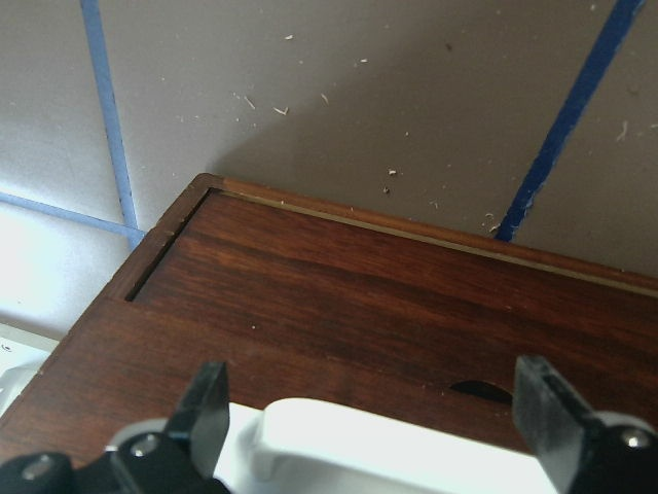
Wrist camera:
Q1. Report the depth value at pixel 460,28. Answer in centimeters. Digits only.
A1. 20.6

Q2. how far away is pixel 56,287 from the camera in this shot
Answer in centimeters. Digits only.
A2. 41.9

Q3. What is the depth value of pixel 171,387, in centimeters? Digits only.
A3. 18.2

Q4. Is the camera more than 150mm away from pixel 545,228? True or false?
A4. True

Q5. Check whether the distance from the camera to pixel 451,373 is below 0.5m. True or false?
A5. True

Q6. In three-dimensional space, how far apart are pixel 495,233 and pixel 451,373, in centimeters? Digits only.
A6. 9.7

